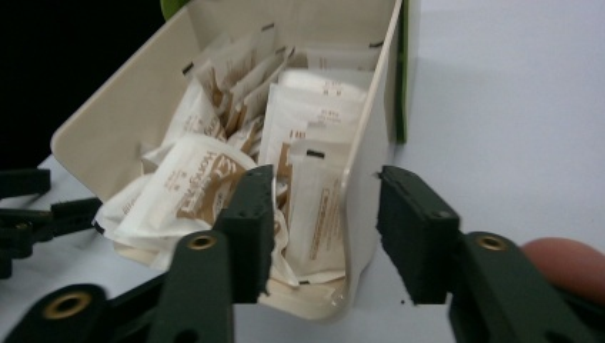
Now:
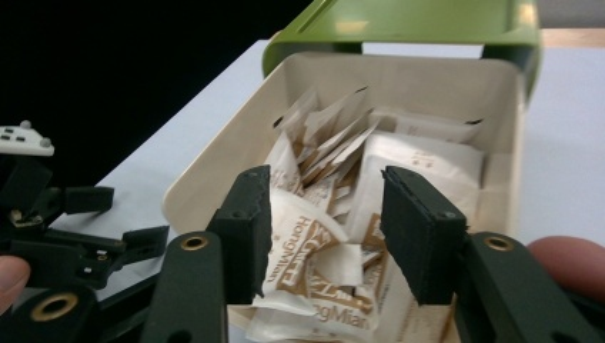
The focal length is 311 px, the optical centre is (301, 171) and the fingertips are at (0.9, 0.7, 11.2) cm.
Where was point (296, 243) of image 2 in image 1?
[201, 176]
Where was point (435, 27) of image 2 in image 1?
out of view
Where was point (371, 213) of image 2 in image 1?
[281, 143]
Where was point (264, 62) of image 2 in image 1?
[164, 6]
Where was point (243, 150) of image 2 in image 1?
[149, 98]
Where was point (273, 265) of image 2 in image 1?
[178, 199]
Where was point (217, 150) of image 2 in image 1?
[115, 95]
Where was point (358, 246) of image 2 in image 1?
[274, 179]
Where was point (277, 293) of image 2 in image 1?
[178, 222]
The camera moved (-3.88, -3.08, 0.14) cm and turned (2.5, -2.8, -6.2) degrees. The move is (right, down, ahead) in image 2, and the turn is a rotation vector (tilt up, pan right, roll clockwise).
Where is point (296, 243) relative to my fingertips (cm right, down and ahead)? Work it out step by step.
Same point in image 1: (201, 176)
Lens distortion: small
Without the rotation = (201, 176) rotated by (-2.5, 2.8, 6.2) degrees = (217, 180)
Disparity in x = 217 - 296 = -79 px
Pixels from centre = 217 - 301 = -84 px
Depth = (focal length * move right - pixels from centre * move ahead) / disparity = (311 * (-3.88) - (-84) * 0.14) / (-79) = (-1206.68 - (-11.76)) / (-79) = -1194.92 / (-79) = 15.1 cm
Right of the camera = (x - centre x) * depth / focal length = (296 - 301) * 15.1 / 311 = -0.2 cm
Down from the camera = (y - centre y) * depth / focal length = (243 - 171) * 15.1 / 311 = 3.5 cm
From the fingertips = (right, down, depth) - fingertips = (-0.2, 3.5, 15.1) - (0.9, 0.7, 11.2) = (-1.1, 2.8, 3.9) cm
Between the fingers? no
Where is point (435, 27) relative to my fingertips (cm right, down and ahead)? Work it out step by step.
Same point in image 1: out of view, so can't triangulate
Depth by eye ≈ 16.4 cm
Right of the camera = (x - centre x) * depth / focal length = (435 - 301) * 16.4 / 311 = 7.1 cm
Down from the camera = (y - centre y) * depth / focal length = (27 - 171) * 16.4 / 311 = -7.6 cm
From the fingertips = (right, down, depth) - fingertips = (7.1, -7.6, 16.4) - (0.9, 0.7, 11.2) = (6.2, -8.3, 5.2) cm
Between the fingers? no
